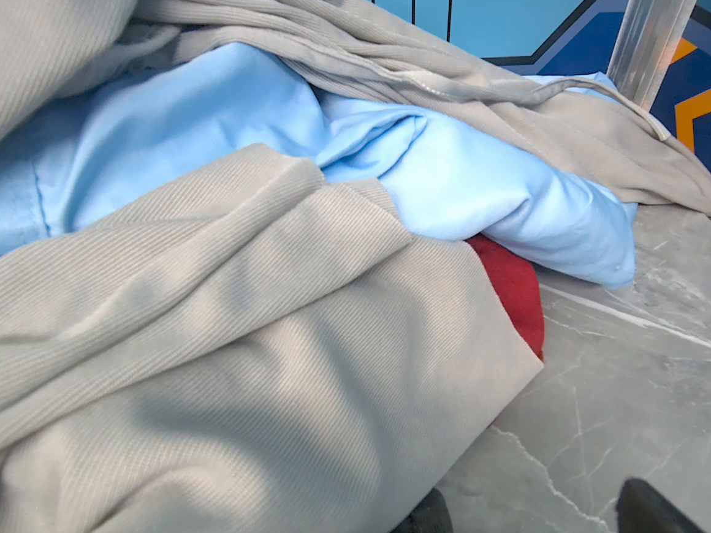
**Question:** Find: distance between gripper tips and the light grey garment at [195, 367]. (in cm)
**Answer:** About 5.8 centimetres.

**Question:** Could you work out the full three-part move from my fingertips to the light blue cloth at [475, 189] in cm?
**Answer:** Right 2.6 centimetres, up 4.0 centimetres, forward 9.3 centimetres.

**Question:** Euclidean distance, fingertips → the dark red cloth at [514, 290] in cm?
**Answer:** About 11.5 centimetres.

